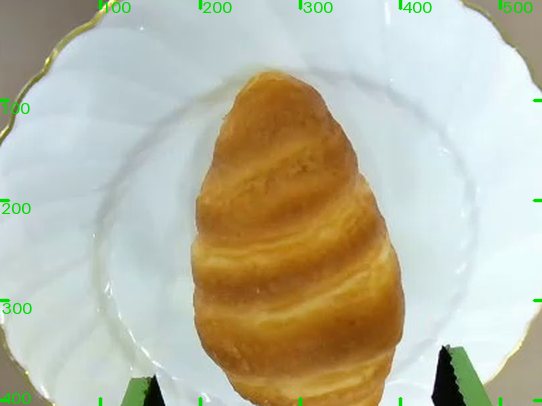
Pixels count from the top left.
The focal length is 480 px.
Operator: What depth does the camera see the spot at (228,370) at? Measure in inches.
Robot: 5.8
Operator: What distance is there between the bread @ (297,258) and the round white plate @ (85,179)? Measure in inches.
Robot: 2.8
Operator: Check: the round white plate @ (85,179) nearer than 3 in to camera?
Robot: no
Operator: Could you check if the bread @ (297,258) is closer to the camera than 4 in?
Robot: no
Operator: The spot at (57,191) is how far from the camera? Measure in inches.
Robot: 5.7
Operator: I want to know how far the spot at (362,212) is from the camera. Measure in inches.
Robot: 5.7
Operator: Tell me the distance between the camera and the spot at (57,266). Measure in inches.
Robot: 6.1
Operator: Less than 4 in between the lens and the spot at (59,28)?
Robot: no
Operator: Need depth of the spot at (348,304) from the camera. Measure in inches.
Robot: 5.3
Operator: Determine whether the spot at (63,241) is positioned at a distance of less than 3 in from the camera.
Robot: no
